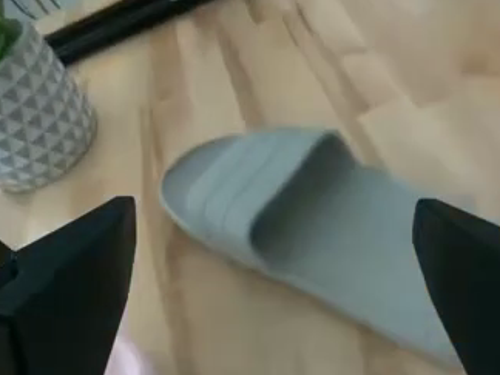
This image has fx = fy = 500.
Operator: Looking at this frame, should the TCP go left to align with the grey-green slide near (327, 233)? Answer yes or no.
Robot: No.
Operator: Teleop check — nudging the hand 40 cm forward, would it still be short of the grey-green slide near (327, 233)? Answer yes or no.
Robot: No.
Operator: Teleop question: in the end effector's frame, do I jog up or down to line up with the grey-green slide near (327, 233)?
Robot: Down.
